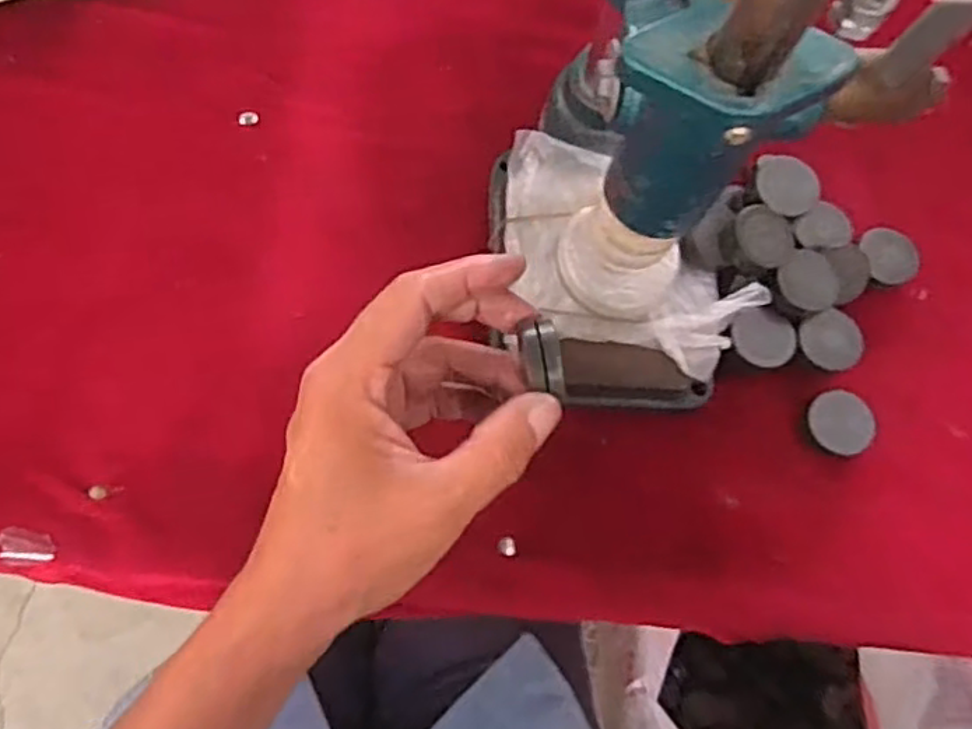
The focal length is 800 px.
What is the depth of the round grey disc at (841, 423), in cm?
40.8
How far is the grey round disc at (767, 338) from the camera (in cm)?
41.0
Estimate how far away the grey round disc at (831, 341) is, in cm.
41.3
